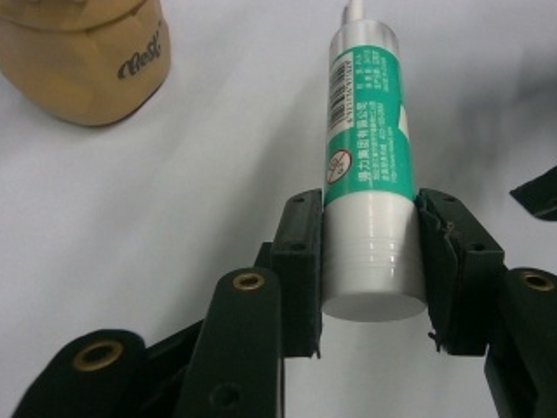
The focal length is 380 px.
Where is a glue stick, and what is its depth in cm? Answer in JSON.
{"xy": [371, 255], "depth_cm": 7.5}
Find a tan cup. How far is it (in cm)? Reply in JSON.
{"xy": [80, 51], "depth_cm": 16.8}
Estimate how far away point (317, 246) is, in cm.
7.6
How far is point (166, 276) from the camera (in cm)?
18.0
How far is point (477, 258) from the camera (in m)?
0.07
